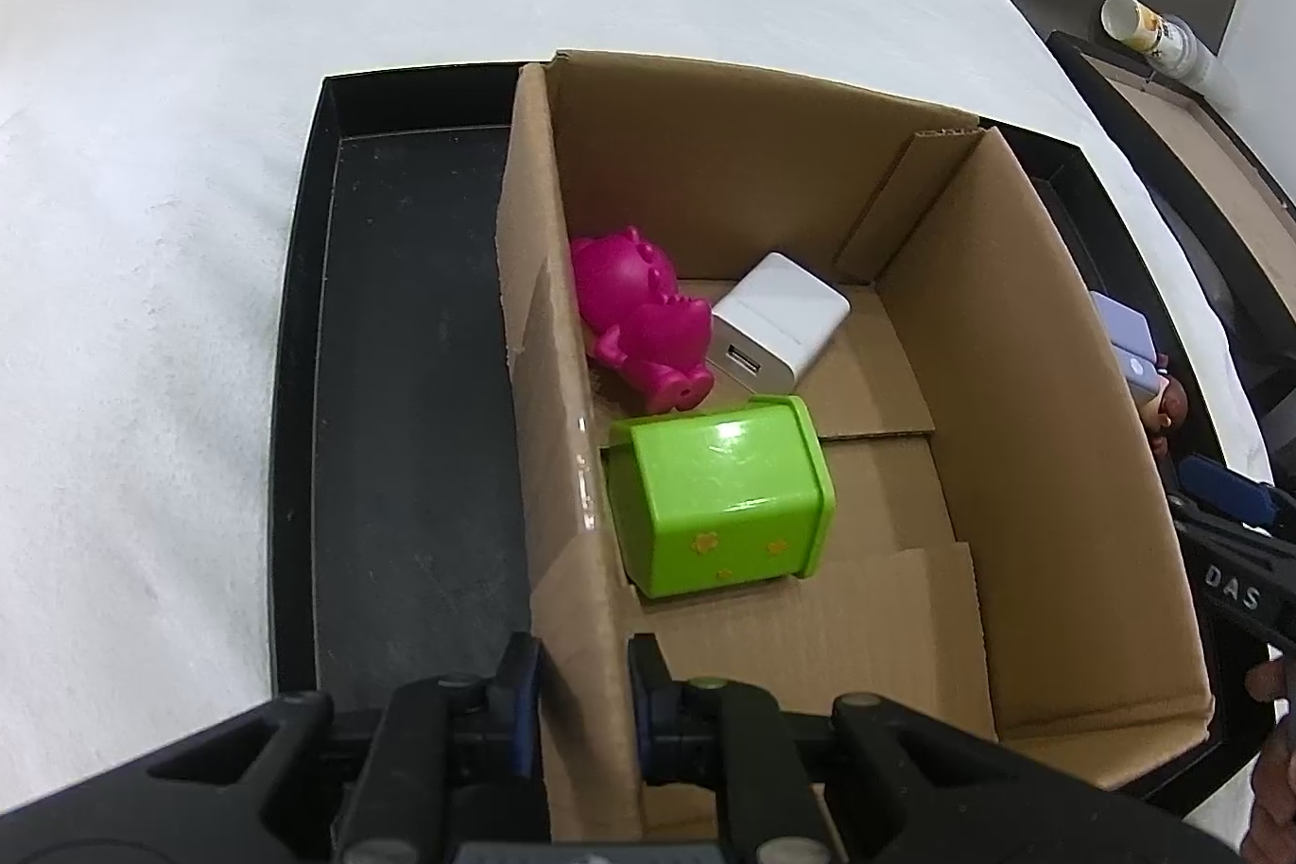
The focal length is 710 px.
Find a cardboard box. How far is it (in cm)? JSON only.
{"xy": [545, 384], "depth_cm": 14.3}
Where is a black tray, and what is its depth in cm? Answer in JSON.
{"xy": [399, 422], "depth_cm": 22.7}
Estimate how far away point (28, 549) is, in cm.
19.2
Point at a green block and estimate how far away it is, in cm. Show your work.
Position in the image: (720, 507)
Opposite edges: (706, 411), (737, 587)
Span in the image = sqrt((737 - 706)^2 + (587 - 411)^2) = 179 px
Actual span ≈ 4.8 cm
Distance = focal length * actual span / span in the image = 710 * 4.8 / 179 = 19.0 cm
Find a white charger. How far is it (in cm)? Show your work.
Position in the image: (779, 318)
Opposite edges: (725, 293), (817, 358)
Span in the image = sqrt((817 - 725)^2 + (358 - 293)^2) = 113 px
Actual span ≈ 3.8 cm
Distance = focal length * actual span / span in the image = 710 * 3.8 / 113 = 23.9 cm
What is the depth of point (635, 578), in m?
0.187
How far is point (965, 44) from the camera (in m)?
0.402
